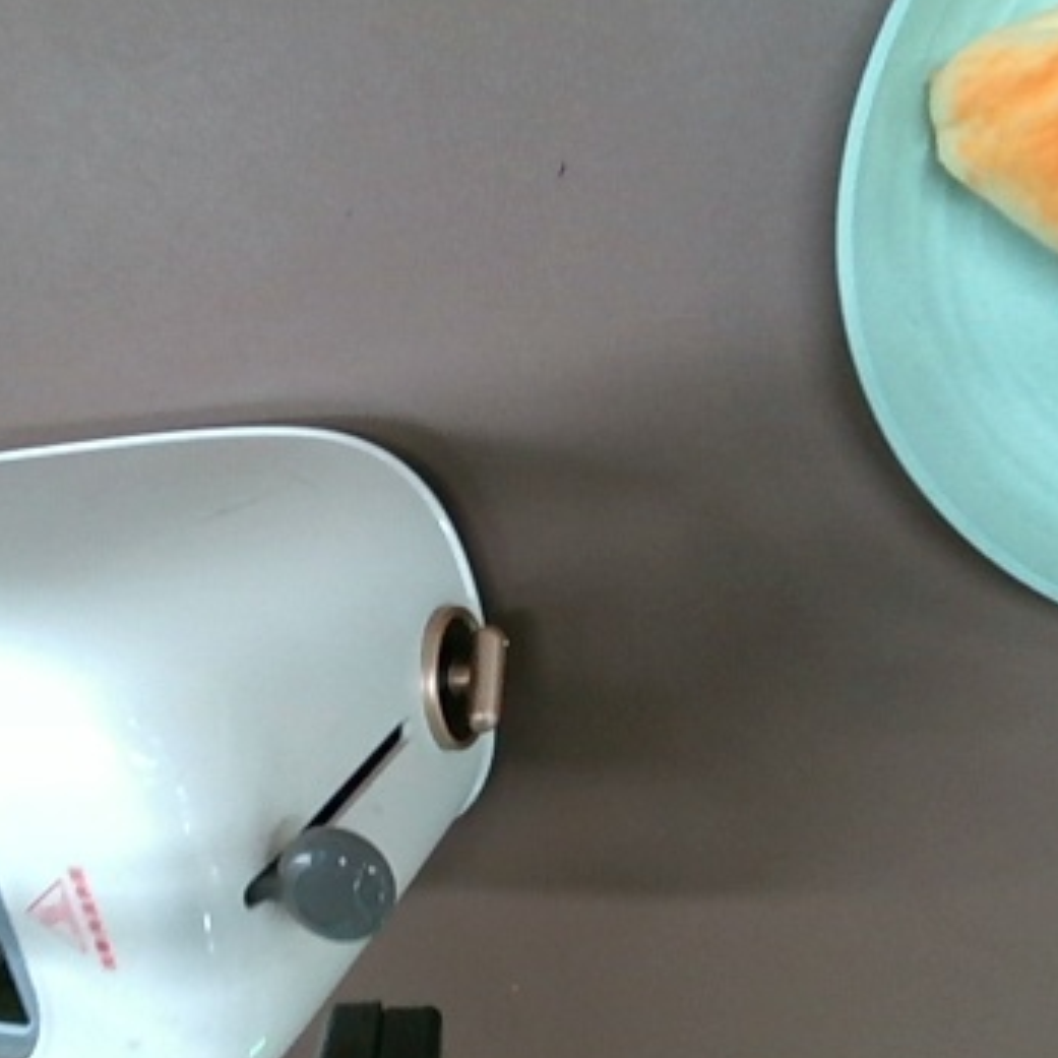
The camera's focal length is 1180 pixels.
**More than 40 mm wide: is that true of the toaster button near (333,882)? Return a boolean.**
false

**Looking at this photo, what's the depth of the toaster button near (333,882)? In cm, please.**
Roughly 22.7 cm from the viewpoint.

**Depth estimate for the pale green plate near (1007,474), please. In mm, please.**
The depth is 282 mm.

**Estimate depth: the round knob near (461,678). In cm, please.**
The camera is 31.8 cm from the round knob near (461,678).

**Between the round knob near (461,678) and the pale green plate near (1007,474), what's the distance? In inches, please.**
They're about 5.7 in apart.

